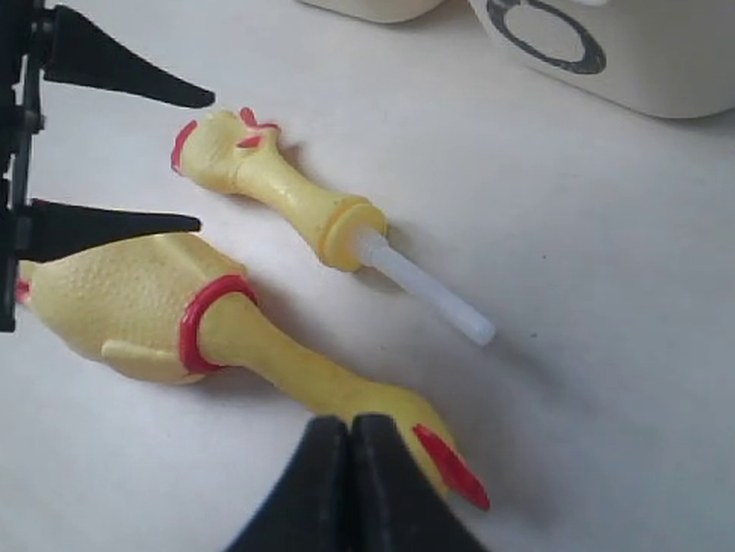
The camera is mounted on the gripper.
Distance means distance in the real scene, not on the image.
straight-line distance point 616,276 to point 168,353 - 22cm.
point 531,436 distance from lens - 33cm.
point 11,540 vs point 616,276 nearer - Point 616,276.
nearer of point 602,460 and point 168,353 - Point 602,460.
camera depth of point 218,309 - 36cm.
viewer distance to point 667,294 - 33cm.
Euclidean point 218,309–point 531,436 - 16cm.
